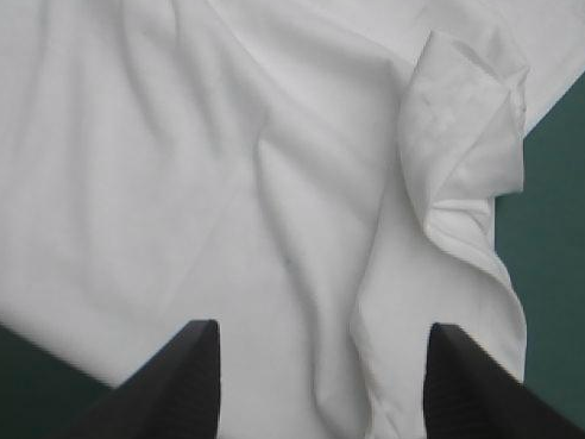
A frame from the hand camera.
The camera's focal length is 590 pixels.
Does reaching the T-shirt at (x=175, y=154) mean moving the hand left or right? left
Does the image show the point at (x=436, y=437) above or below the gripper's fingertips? below
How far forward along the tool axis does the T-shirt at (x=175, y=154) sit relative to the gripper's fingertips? 18.7 centimeters
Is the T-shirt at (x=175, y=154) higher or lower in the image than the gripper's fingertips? higher
